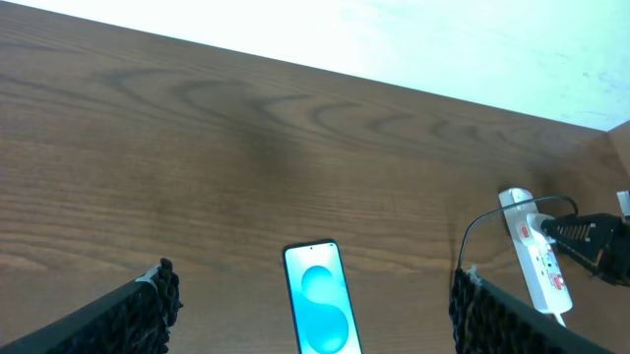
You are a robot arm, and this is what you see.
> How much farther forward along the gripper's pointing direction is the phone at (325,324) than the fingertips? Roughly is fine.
About 196 mm.
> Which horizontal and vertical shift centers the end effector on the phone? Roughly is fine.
Right 10 mm, then down 255 mm.
